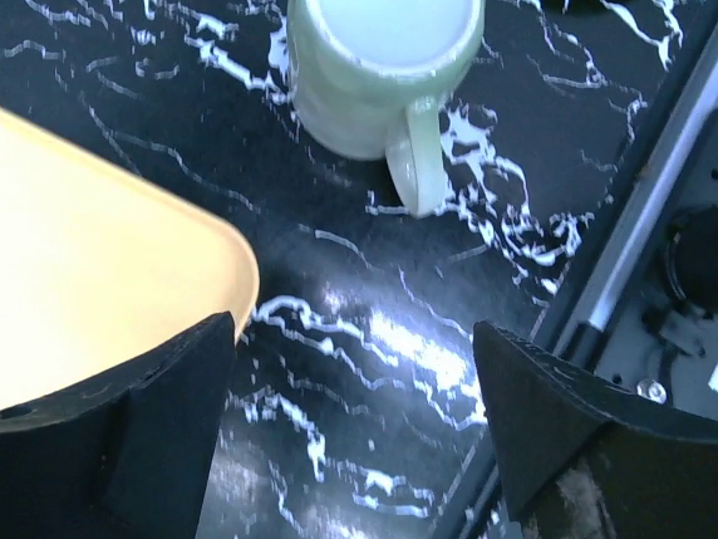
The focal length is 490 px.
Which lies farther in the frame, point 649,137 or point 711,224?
point 649,137

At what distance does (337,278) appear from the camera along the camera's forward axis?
27.2 centimetres

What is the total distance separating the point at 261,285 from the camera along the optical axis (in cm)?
26.7

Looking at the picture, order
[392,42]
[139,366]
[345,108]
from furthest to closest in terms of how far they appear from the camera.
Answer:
[345,108]
[392,42]
[139,366]

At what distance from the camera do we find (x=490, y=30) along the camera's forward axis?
0.29 metres

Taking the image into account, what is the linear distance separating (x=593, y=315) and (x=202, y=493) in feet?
0.81

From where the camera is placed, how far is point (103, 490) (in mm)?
73

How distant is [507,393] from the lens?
11.7 centimetres

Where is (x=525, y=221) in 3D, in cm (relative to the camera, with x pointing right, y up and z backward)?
(9.8, 2.8, -28.8)

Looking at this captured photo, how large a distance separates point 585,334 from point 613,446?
238mm

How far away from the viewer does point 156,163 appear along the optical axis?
263 mm

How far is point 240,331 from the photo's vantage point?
249 millimetres

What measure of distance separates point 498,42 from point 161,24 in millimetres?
195

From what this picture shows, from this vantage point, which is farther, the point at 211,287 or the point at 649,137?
the point at 649,137

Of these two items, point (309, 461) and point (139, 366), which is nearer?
point (139, 366)

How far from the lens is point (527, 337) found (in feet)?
0.93

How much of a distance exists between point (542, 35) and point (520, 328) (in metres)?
0.18

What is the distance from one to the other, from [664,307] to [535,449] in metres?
0.24

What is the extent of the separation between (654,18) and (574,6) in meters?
0.06

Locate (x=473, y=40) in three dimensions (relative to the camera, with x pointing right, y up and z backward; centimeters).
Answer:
(4.8, 9.5, -20.2)

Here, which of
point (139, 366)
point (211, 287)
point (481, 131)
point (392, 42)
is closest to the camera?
point (139, 366)

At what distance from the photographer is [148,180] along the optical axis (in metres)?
0.26

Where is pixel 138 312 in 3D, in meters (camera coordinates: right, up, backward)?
(-0.115, -0.022, -0.255)
